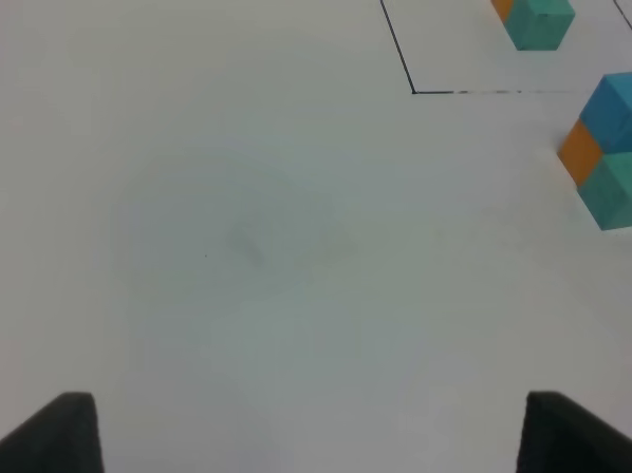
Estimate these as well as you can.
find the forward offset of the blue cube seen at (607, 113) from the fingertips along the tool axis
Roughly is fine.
About 0.35 metres, forward only.
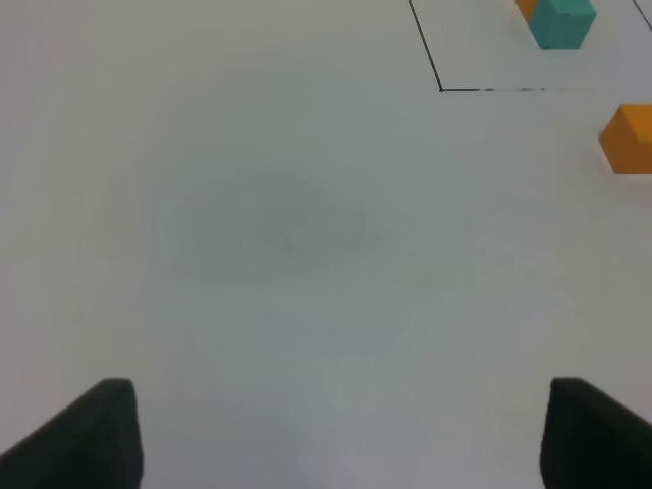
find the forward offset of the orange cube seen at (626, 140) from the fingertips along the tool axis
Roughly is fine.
About 0.37 metres, forward only.
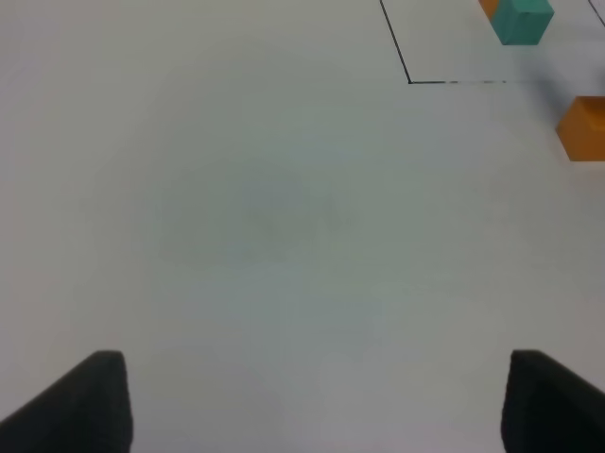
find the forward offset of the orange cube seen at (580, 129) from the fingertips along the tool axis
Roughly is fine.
About 0.37 metres, forward only.
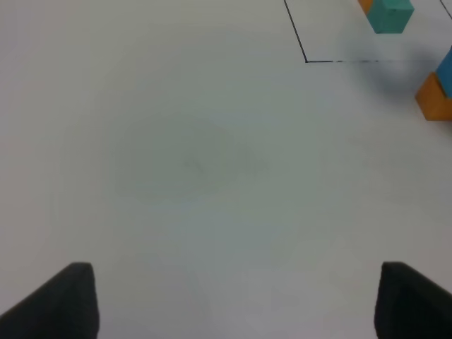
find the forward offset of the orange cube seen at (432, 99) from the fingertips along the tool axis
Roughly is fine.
About 0.37 metres, forward only.
